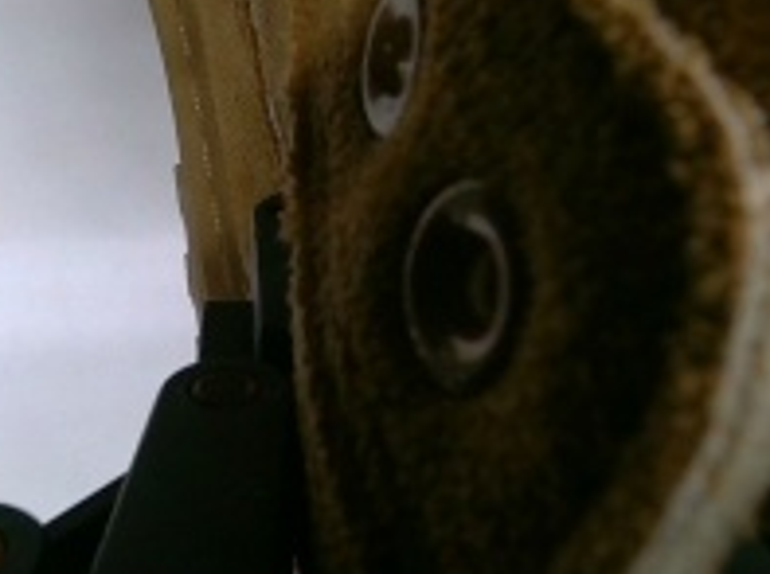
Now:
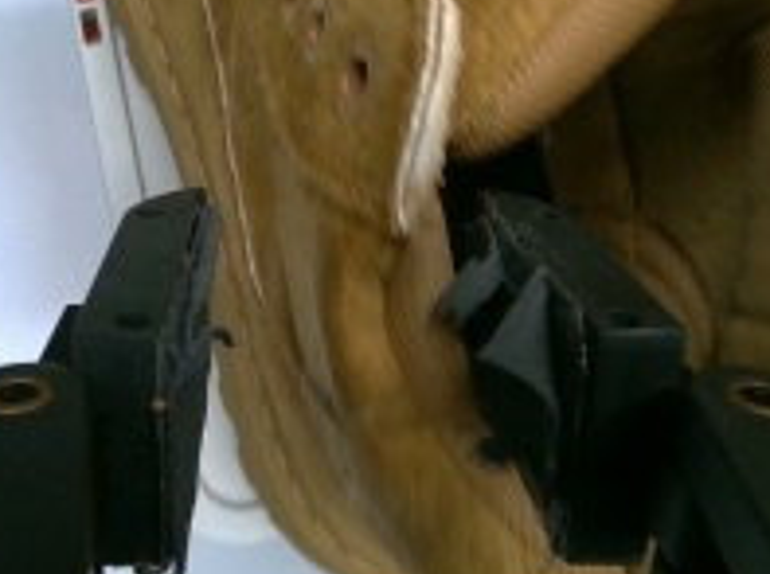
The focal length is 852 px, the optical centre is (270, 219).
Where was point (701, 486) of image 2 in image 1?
on the gripper
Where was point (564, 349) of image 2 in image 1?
on the gripper
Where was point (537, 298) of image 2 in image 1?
on the gripper
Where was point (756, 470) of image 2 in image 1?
on the gripper
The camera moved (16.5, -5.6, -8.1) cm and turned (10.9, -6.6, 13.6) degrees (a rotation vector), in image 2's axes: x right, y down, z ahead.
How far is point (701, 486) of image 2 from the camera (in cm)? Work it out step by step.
In image 1: it moves with the camera, so can't triangulate
Depth by eye ≈ 6.9 cm
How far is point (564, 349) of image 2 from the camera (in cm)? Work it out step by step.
In image 1: it moves with the camera, so can't triangulate
Depth by eye ≈ 8.2 cm
